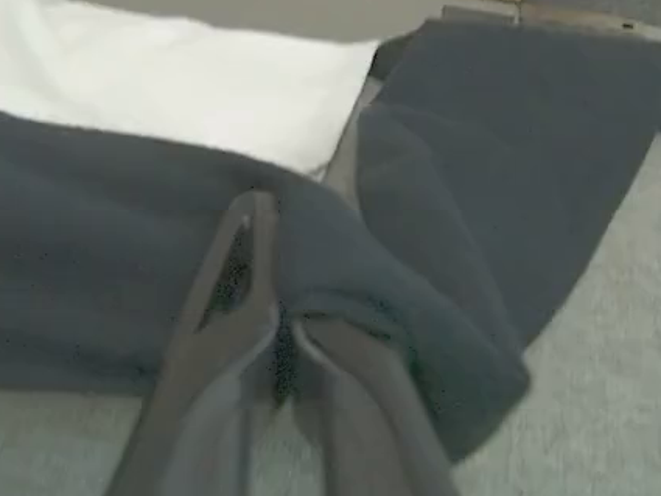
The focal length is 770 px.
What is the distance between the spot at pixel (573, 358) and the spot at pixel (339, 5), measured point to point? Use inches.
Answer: 24.6
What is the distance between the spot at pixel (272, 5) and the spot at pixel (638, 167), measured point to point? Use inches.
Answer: 23.0
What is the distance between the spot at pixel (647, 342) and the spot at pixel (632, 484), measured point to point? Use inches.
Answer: 1.4
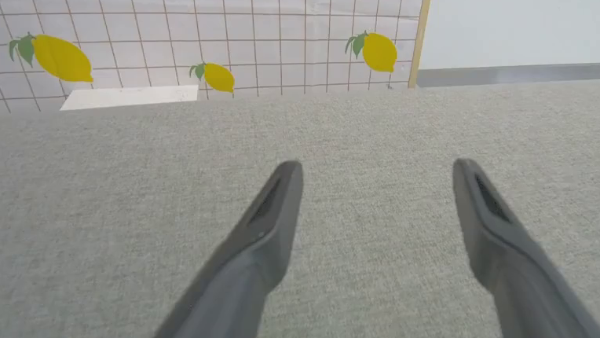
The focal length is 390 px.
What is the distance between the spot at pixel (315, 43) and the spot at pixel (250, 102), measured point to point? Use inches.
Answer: 21.2
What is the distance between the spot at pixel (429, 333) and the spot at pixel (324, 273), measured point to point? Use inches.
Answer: 1.8
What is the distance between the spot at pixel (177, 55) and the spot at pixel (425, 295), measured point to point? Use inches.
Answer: 28.4
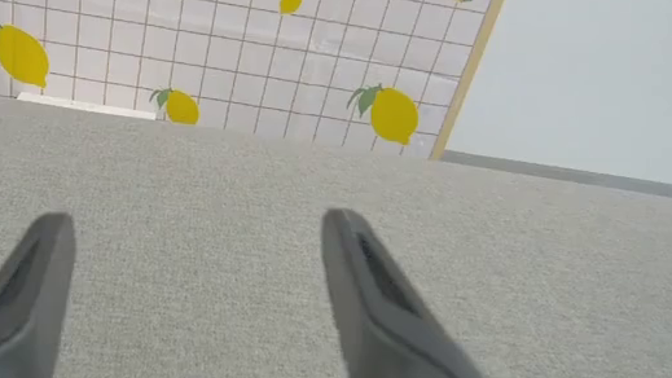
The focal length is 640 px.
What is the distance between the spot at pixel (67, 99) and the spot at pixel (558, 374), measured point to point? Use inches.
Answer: 32.9
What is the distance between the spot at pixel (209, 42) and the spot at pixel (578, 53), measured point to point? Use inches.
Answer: 27.6
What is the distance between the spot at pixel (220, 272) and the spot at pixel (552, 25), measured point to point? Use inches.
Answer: 42.3
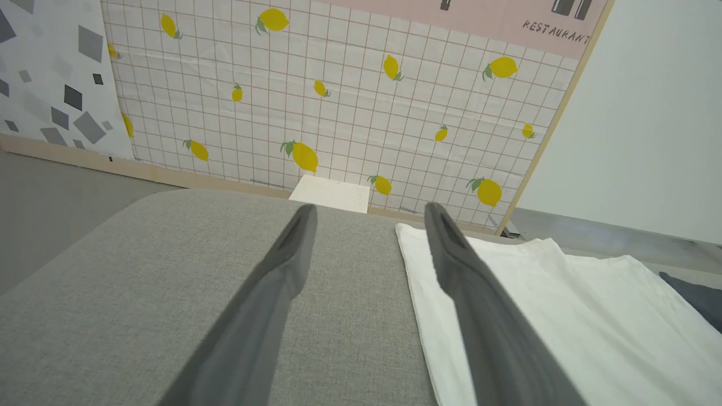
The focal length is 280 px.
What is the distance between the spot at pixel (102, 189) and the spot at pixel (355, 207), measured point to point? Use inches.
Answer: 33.7
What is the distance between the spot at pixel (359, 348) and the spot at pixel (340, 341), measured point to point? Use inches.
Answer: 0.6
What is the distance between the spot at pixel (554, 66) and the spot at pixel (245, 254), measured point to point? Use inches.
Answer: 32.8
